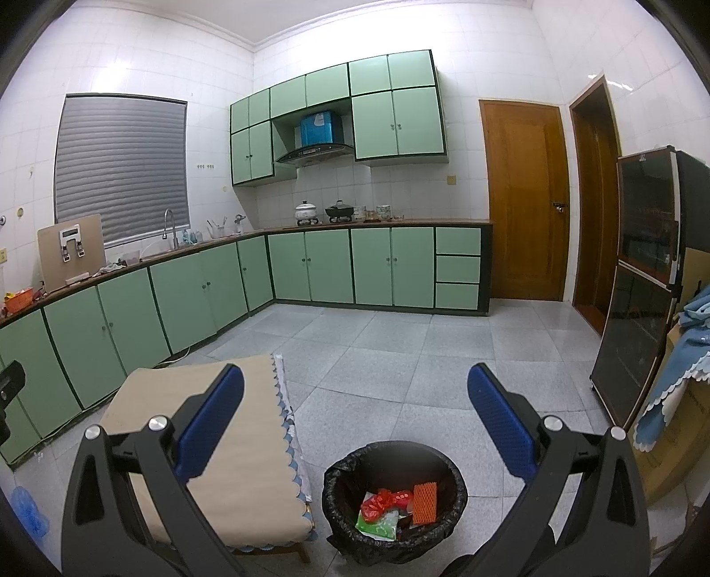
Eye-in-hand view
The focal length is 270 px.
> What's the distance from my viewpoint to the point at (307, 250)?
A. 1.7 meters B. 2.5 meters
B
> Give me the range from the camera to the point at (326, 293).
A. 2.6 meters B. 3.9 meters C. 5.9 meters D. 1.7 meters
A
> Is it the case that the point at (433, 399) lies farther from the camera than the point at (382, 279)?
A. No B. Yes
A
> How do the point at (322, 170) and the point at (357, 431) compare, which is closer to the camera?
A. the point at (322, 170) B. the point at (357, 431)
B
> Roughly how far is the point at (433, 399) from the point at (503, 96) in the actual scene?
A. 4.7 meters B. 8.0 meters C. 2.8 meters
C
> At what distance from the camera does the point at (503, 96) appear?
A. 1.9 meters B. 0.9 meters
A
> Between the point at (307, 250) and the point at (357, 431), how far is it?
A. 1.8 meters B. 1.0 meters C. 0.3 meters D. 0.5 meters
A
